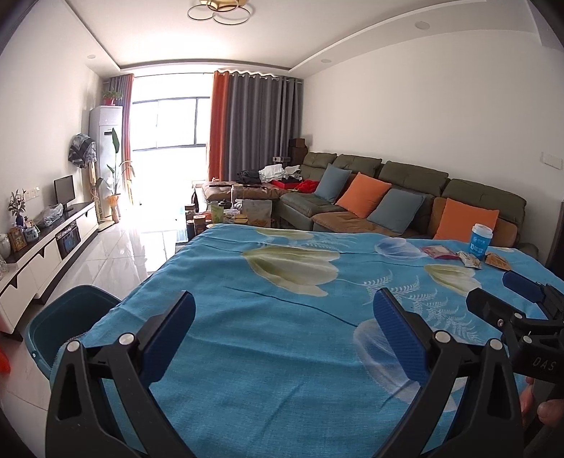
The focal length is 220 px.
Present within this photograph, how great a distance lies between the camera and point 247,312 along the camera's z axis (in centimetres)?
22.7

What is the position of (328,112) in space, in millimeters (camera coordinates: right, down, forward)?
(689, -1725, 2906)

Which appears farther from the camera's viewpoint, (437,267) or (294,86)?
(294,86)

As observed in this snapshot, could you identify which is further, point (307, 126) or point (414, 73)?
point (307, 126)

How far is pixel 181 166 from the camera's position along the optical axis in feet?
11.351

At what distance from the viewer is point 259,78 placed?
3164 millimetres

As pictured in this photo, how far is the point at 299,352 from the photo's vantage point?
0.181 metres

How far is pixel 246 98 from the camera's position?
3.212m

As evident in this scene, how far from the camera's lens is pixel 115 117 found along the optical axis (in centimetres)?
223.0

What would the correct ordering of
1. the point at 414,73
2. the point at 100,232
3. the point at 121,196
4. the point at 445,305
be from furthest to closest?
the point at 121,196, the point at 100,232, the point at 414,73, the point at 445,305

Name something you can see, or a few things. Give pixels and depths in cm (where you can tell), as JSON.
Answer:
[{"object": "red wrapper", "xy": [439, 252], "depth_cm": 38.8}, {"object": "blue paper cup", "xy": [481, 241]}, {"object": "blue floral cloth", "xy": [267, 341], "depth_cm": 19.0}, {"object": "pale snack packet", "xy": [470, 261], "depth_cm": 33.8}, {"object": "orange snack packet", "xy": [497, 261]}, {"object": "teal bin", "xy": [64, 327]}]

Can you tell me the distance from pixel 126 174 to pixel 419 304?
3.711 metres

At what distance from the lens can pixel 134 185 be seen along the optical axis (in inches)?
117.55

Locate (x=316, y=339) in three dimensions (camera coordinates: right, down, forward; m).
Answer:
(0.034, 0.109, 0.199)

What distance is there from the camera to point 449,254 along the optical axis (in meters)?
0.377

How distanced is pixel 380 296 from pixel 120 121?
3.710 meters

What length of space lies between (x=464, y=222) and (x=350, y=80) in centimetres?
232.9

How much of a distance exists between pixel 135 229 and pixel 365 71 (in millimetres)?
3450
